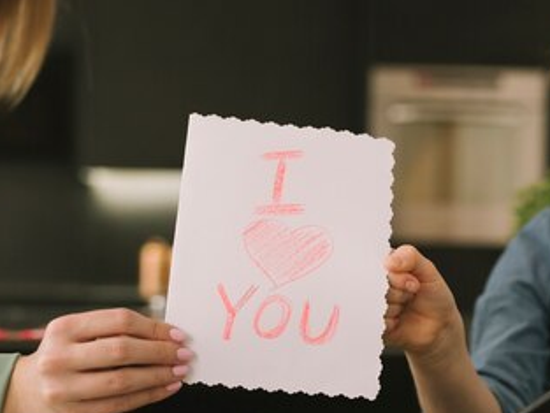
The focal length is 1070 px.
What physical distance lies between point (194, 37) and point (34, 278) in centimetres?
120

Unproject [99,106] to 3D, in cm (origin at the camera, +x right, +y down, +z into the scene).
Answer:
(-72, -41, 439)

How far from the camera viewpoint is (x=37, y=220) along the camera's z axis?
178 inches

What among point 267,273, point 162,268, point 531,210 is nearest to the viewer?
point 267,273

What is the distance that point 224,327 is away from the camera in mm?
687

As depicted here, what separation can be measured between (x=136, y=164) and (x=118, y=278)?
0.49 metres

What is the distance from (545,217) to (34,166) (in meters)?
3.50

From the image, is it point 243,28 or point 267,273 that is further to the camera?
point 243,28

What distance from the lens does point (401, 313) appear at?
866 mm

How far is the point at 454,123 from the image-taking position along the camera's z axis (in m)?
4.19

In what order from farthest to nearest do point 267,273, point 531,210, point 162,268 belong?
point 162,268
point 531,210
point 267,273

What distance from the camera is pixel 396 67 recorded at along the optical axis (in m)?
4.22

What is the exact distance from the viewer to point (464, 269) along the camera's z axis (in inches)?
161

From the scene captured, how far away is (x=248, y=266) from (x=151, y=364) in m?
0.09

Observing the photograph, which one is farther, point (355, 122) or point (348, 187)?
point (355, 122)

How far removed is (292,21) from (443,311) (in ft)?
11.9

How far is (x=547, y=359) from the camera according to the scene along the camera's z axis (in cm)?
116

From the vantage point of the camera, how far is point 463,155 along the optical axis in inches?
165

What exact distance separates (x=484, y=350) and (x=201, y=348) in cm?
50

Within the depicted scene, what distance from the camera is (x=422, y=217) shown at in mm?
4170

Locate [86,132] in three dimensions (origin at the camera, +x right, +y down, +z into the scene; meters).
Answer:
(-0.77, -0.30, 4.43)

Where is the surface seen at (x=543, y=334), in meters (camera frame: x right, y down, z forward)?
(0.29, 0.14, 1.15)

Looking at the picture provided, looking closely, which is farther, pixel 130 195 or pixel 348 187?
pixel 130 195
